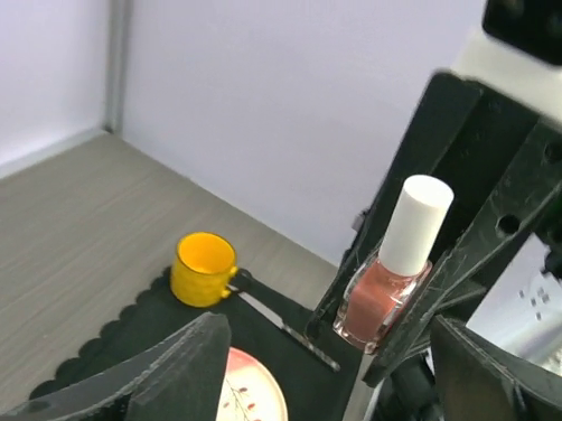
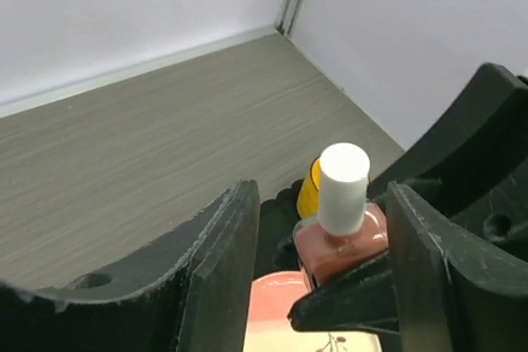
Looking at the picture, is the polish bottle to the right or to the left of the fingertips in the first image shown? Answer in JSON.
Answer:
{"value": "right"}
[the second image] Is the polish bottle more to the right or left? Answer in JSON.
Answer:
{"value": "right"}
